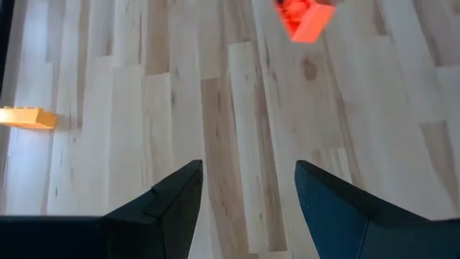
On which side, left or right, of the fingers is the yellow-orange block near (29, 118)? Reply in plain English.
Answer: Relative to my fingers, the yellow-orange block near (29, 118) is on my left.
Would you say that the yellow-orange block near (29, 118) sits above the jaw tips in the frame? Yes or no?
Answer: Yes.
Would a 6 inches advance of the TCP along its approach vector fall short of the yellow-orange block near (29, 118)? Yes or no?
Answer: Yes.
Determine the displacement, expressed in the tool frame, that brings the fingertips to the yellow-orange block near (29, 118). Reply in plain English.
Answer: In the tool frame, the offset from the fingertips to the yellow-orange block near (29, 118) is 11.2 inches left, 1.4 inches down and 8.0 inches forward.
